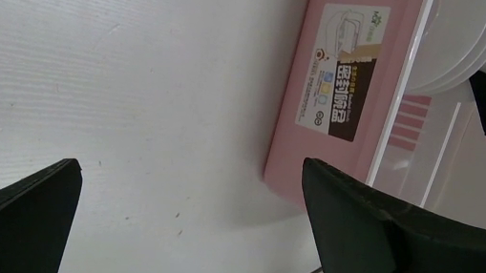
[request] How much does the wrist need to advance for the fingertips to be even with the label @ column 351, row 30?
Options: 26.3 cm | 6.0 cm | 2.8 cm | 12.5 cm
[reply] 26.3 cm
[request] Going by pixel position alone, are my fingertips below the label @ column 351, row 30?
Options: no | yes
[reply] yes
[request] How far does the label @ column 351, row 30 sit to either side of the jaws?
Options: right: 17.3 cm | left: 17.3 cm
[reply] right: 17.3 cm
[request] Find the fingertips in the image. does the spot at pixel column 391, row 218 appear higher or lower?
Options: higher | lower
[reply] lower
